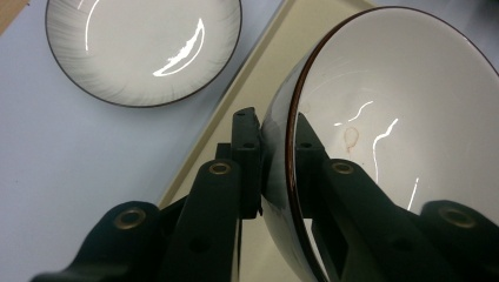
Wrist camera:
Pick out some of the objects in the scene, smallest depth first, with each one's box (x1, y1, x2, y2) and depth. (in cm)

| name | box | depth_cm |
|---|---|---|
| white ceramic plate | [46, 0, 241, 107] | 26.2 |
| beige tray | [160, 0, 373, 282] | 27.6 |

